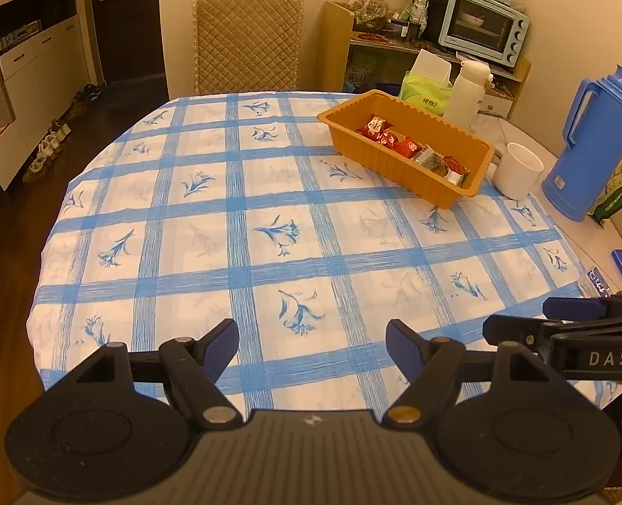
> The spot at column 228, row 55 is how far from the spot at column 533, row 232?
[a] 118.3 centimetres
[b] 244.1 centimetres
a
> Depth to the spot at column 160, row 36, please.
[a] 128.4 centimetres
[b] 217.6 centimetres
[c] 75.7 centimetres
b
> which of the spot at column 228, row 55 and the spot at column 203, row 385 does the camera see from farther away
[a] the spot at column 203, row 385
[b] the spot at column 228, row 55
b
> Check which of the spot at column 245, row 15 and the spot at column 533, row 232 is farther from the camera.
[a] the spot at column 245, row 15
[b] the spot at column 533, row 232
a
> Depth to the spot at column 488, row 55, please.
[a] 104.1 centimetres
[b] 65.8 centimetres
a
